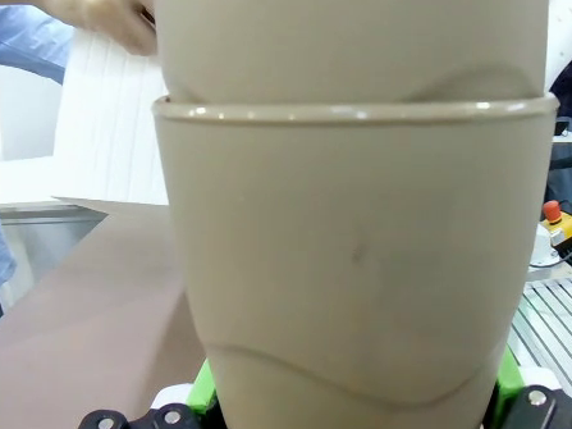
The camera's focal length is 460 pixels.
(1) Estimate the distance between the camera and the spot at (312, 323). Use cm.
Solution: 7.0 cm
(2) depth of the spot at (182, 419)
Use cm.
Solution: 9.4 cm
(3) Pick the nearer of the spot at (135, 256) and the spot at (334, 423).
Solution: the spot at (334, 423)
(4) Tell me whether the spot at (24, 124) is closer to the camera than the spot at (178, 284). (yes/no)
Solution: no
